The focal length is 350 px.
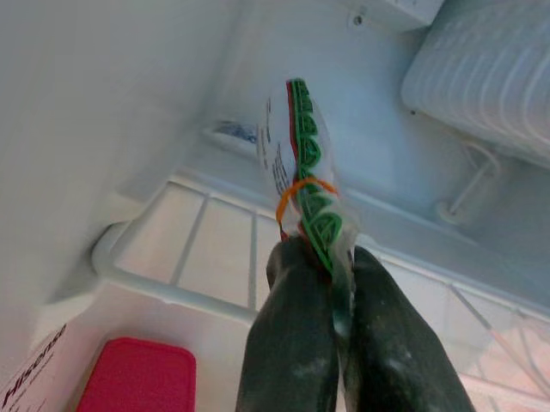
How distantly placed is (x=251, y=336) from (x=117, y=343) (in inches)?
8.70

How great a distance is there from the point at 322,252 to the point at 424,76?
23.9cm

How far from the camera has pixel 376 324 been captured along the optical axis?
0.205ft

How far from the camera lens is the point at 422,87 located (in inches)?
10.33

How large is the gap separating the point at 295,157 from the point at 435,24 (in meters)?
0.244

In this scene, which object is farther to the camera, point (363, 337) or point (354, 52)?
point (354, 52)

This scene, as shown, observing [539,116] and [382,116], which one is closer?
[539,116]

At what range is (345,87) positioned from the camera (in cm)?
31.1

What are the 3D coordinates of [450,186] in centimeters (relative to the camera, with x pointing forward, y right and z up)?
(36.2, 18.4, 1.7)

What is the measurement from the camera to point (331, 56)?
300 mm

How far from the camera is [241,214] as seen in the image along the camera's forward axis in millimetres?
210

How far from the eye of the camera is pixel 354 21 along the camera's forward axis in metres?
0.291

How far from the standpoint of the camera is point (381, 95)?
31.4cm

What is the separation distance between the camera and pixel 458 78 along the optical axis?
0.718 feet

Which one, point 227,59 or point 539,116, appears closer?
point 539,116

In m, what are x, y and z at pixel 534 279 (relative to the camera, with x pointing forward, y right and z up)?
(0.296, 0.221, -0.066)

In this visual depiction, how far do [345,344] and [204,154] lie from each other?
20.9 cm

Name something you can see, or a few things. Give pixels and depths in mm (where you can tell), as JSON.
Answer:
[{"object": "green packet", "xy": [311, 193], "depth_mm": 85}, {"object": "red lid", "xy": [138, 378]}, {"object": "clear packet", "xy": [302, 172]}, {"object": "white wire shelf", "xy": [173, 287]}, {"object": "fridge", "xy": [130, 103]}]
